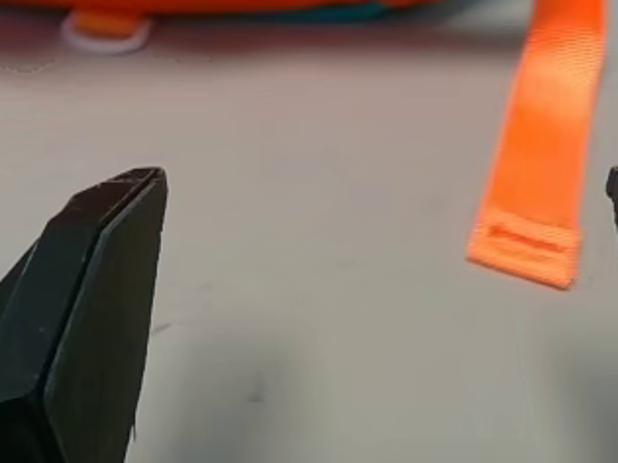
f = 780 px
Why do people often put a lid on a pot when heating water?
A lid traps heat and steam, so the water boils sooner.
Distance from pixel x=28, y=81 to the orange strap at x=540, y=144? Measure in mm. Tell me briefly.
Close to 155 mm.
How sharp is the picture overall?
It is rather soft and blurry, especially along the top edge.
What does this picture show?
A bright orange strap hangs over a pale, plain surface, with part of an orange item along the top edge and dark gripper fingers at the sides.
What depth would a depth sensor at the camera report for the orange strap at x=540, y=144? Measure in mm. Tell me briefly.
Depth: 230 mm.
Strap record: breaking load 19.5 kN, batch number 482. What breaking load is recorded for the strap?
19.5 kN
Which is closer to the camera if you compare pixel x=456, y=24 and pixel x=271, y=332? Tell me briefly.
Pixel x=271, y=332.
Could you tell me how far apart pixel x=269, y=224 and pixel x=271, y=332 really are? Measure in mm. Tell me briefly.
33 mm
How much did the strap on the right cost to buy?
Can't tell from the photo.
